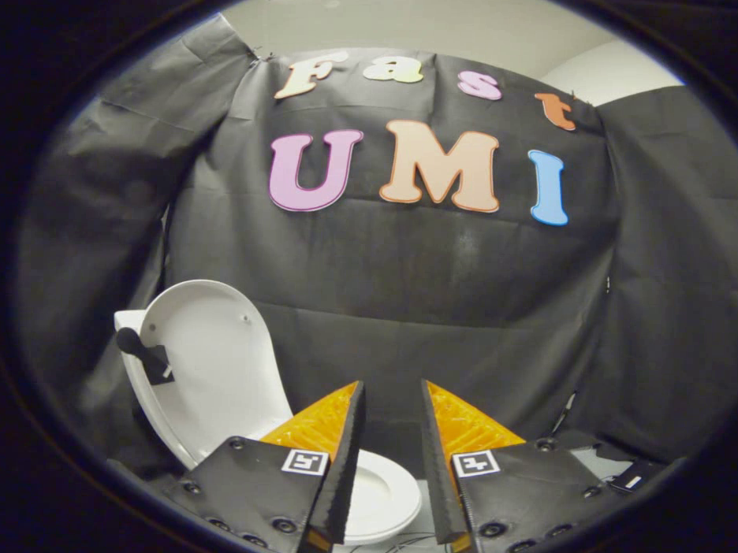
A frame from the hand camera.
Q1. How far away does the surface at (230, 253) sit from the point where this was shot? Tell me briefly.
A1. Around 72 cm.

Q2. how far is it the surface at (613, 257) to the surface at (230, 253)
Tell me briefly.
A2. 138 cm or so.

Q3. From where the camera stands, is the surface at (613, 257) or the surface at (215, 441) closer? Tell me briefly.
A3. The surface at (215, 441) is in front.

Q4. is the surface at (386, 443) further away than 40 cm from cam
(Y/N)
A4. Y

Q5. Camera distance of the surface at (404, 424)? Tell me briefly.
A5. It's roughly 71 cm from the lens.

